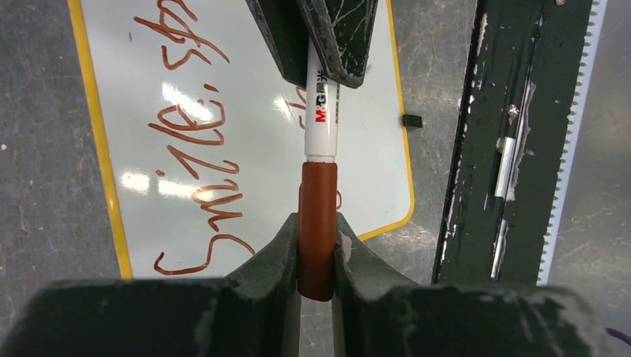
(1) Fingertips to the marker @ x=321, y=126: how far, in cm?
Solution: 6 centimeters
